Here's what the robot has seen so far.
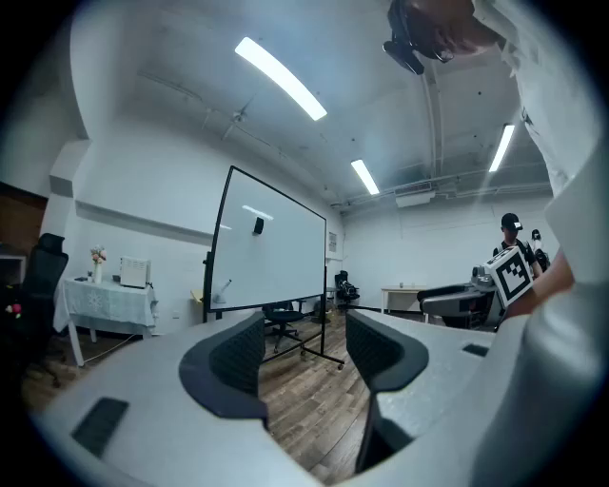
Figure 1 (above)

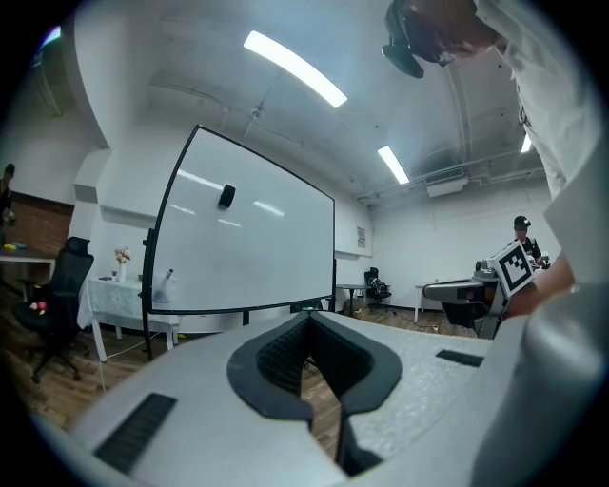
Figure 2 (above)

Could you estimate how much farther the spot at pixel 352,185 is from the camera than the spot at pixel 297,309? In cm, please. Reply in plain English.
Along the viewing axis, the spot at pixel 352,185 lies beyond the spot at pixel 297,309 by 139 centimeters.

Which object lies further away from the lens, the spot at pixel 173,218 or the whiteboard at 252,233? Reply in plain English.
Out of the spot at pixel 173,218 and the whiteboard at 252,233, the one further from the camera is the whiteboard at 252,233.

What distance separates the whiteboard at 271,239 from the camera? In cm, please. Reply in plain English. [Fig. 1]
The whiteboard at 271,239 sits 108 centimeters from the camera.

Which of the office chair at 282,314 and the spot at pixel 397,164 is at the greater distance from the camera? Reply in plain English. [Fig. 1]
Out of the office chair at 282,314 and the spot at pixel 397,164, the one further from the camera is the spot at pixel 397,164.

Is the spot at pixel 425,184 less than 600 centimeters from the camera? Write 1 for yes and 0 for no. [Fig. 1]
1

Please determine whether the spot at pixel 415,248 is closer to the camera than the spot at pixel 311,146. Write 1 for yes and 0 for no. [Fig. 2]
0

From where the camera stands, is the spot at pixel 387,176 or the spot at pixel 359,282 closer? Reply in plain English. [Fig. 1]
In the depth comparison of the spot at pixel 387,176 and the spot at pixel 359,282, the closer one is the spot at pixel 387,176.

